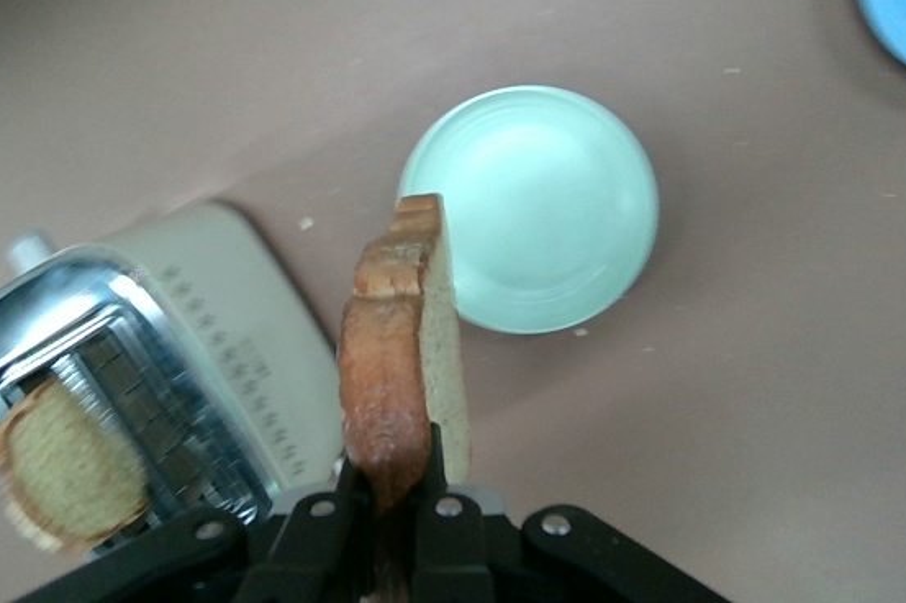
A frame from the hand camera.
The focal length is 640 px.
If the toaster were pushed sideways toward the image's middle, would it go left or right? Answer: Right
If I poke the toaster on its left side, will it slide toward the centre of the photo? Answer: Yes
